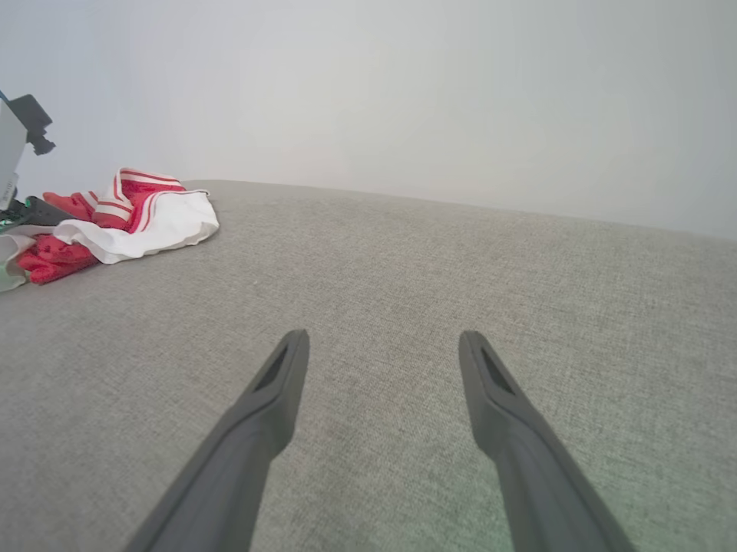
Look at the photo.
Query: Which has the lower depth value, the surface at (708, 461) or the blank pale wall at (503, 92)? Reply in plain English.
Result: Between the surface at (708, 461) and the blank pale wall at (503, 92), the one closer to the camera is the surface at (708, 461).
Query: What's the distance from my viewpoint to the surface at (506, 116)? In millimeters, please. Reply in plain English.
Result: The distance between the lens and the surface at (506, 116) is 434 millimeters.
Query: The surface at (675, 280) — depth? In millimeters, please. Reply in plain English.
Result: The camera sees the surface at (675, 280) at a depth of 190 millimeters.
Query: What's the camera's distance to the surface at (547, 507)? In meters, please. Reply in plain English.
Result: From the lens, the surface at (547, 507) is about 0.062 meters away.
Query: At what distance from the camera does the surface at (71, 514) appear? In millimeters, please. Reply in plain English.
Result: The camera sees the surface at (71, 514) at a depth of 139 millimeters.
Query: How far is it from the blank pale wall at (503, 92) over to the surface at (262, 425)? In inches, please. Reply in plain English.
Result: distance from the blank pale wall at (503, 92) to the surface at (262, 425) is roughly 17.7 inches
